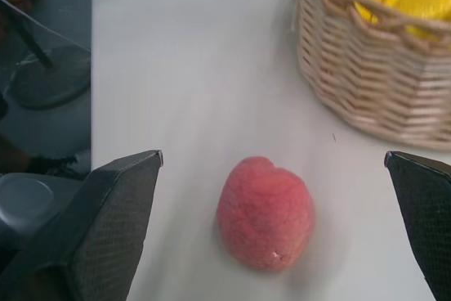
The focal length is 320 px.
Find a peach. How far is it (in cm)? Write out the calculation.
Position in the image: (265, 212)
Edge pixels: (242, 261), (287, 170)
Size in the image = sqrt((287 - 242)^2 + (261 - 170)^2) = 102 px
True size ≈ 5.5 cm
Depth = focal length * true size / size in the image = 320 * 5.5 / 102 = 17.3 cm
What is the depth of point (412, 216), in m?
0.087
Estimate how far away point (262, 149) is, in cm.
23.9
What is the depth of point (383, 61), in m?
0.190
